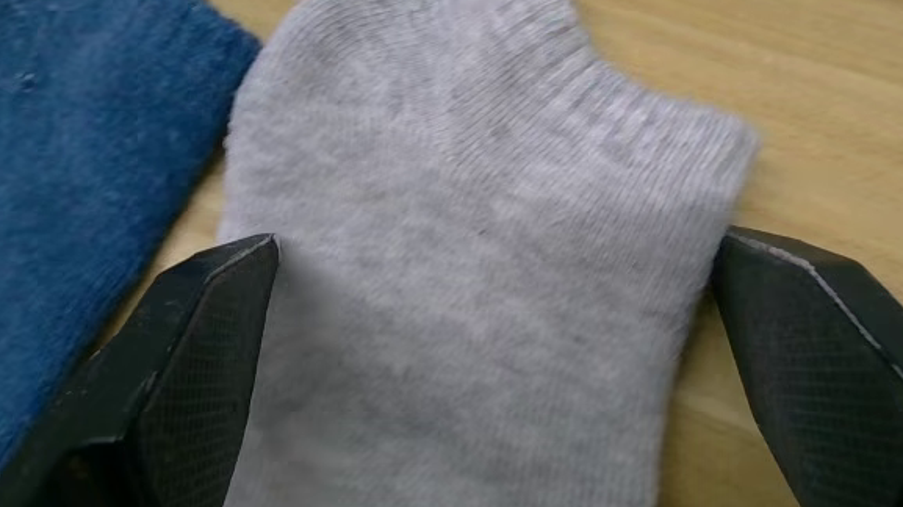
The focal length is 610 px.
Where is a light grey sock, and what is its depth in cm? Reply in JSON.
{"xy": [498, 216], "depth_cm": 9.8}
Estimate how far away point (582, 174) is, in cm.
9.7
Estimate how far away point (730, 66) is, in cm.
11.7
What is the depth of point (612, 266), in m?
0.092
